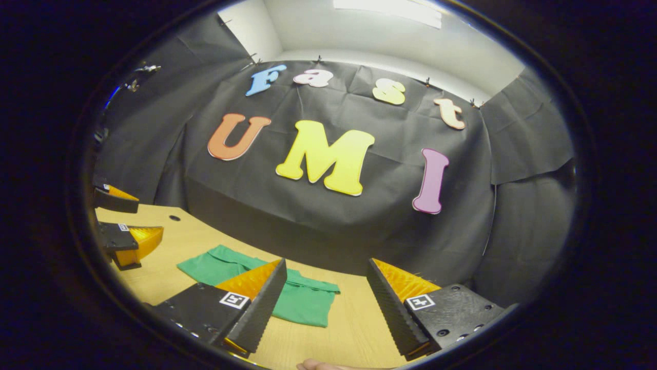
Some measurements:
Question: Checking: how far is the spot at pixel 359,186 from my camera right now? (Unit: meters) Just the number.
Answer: 0.600

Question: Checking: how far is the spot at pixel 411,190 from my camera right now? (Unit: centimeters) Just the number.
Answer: 58.6

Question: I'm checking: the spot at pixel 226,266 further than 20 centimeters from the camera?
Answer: yes

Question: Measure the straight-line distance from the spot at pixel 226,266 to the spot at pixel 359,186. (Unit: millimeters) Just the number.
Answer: 536

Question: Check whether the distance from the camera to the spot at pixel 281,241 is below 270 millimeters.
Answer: no

